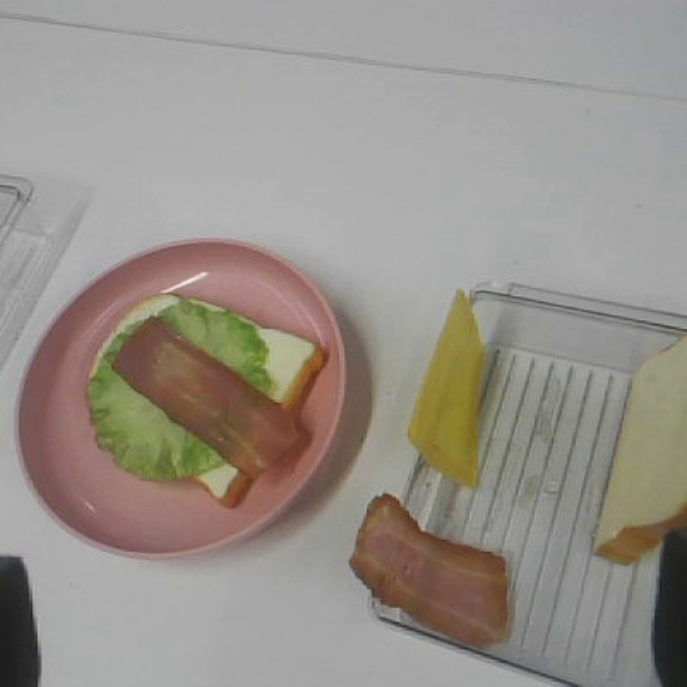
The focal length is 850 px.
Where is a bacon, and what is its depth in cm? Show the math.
Position in the image: (451, 583)
Edge pixels: (412, 615), (453, 544)
Size in pixels = sqrt((453 - 412)^2 + (615 - 544)^2) = 82 px
Actual size ≈ 4.3 cm
Distance from the camera = focal length * actual size / size in pixels = 850 * 4.3 / 82 = 44.6 cm
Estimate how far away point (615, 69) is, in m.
0.578
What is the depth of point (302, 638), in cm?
46.3
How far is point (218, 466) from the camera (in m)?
0.487
